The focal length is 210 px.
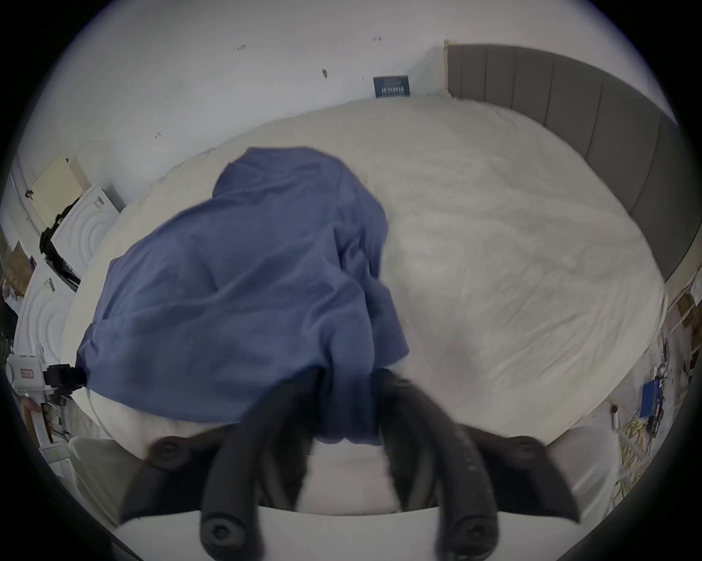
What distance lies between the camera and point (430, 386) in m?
0.126

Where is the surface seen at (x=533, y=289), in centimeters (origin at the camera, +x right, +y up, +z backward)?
(16.9, -0.7, -14.4)

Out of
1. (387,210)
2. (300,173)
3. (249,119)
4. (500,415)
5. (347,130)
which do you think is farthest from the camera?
(249,119)

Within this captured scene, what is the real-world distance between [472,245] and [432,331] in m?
0.099

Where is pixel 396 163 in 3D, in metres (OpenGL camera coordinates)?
(0.068, 0.175, -0.273)

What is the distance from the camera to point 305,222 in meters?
0.208

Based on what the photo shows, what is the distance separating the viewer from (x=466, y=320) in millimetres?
145

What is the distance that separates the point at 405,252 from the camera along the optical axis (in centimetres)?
18.8

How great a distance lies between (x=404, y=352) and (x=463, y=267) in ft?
0.320

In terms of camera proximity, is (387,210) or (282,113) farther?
(282,113)

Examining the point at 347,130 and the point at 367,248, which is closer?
the point at 367,248

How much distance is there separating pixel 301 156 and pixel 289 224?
0.159m

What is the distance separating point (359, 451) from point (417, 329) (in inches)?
3.92

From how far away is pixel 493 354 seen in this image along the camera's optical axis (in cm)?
12.7

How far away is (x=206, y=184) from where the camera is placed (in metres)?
0.388

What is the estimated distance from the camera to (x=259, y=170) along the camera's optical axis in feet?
0.929

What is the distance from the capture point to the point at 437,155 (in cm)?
27.4

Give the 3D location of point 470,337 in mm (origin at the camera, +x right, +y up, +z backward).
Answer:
(90, -43, -138)

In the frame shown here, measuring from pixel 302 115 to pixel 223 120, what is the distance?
48.0cm

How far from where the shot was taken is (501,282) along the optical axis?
15.5cm

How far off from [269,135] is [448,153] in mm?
552

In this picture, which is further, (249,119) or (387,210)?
(249,119)

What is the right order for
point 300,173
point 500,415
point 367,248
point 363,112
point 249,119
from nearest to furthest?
point 500,415 < point 367,248 < point 300,173 < point 363,112 < point 249,119
